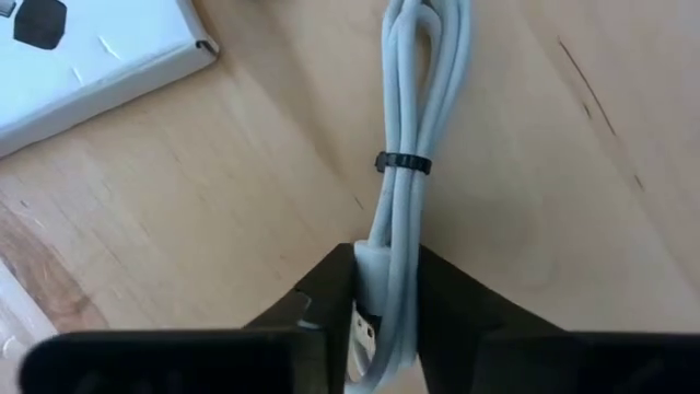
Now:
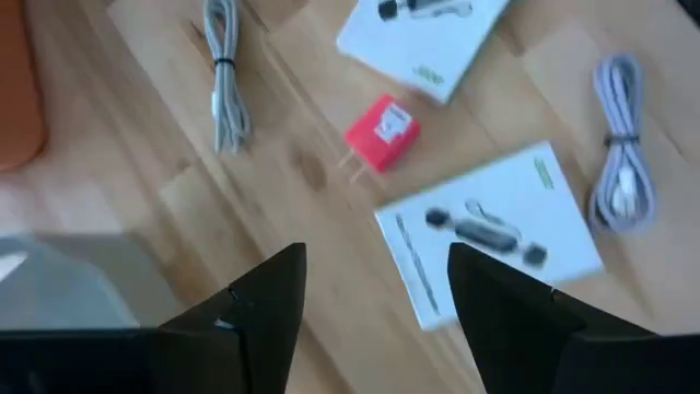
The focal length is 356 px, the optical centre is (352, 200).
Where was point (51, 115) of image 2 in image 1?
out of view
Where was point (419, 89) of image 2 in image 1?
out of view
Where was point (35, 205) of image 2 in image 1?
out of view
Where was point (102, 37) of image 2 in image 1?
out of view
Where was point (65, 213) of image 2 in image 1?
out of view
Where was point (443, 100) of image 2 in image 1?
out of view
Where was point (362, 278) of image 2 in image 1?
out of view
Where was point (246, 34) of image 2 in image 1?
out of view
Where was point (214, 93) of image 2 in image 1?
out of view
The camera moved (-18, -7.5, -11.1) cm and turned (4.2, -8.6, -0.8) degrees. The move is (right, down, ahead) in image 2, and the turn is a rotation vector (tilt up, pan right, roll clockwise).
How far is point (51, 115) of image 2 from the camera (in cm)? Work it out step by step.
In image 1: out of view, so can't triangulate
Depth by eye ≈ 29.0 cm
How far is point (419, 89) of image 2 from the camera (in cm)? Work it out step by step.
In image 1: out of view, so can't triangulate
Depth by eye ≈ 23.0 cm
